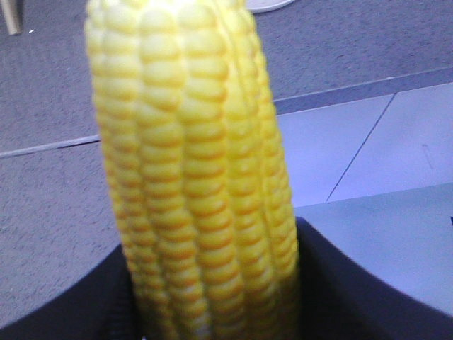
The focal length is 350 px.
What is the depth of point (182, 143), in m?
0.07
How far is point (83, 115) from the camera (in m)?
0.49
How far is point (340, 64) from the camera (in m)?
0.49
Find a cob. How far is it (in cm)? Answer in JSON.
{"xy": [192, 150], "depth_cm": 7.5}
